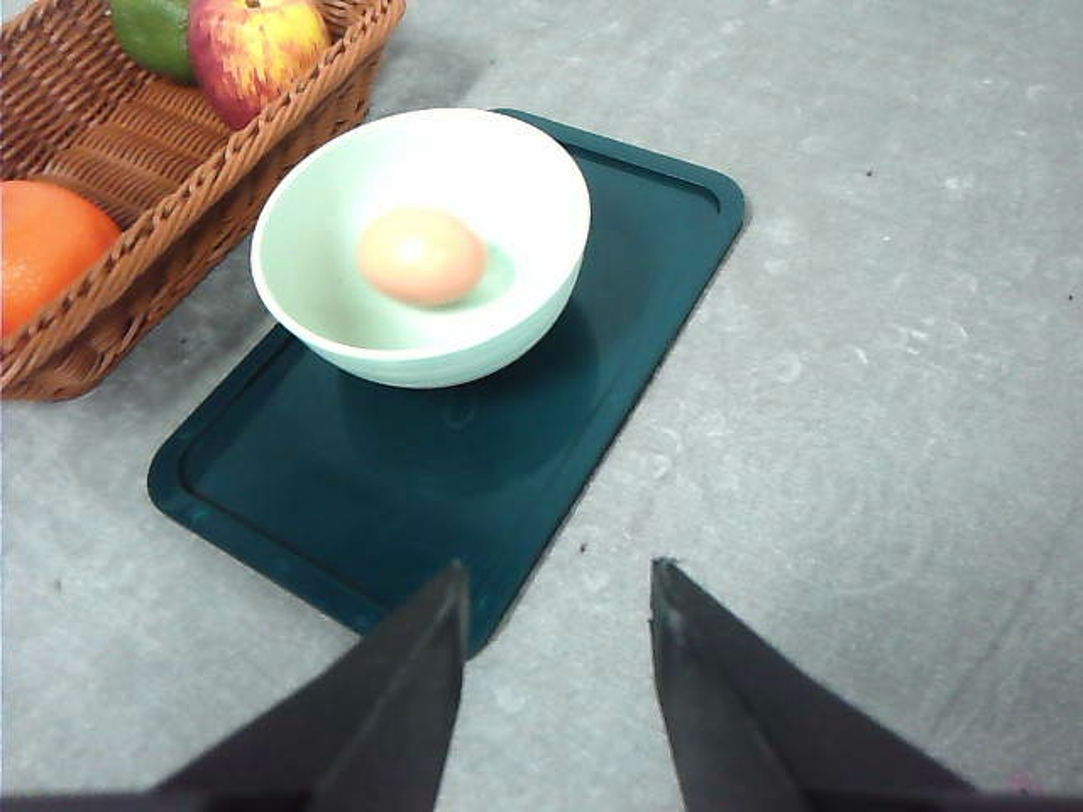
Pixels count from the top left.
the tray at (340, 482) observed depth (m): 0.307
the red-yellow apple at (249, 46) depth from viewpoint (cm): 35.7
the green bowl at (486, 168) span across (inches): 4.9
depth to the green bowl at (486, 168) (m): 0.336
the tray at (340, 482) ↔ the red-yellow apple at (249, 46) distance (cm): 21.1
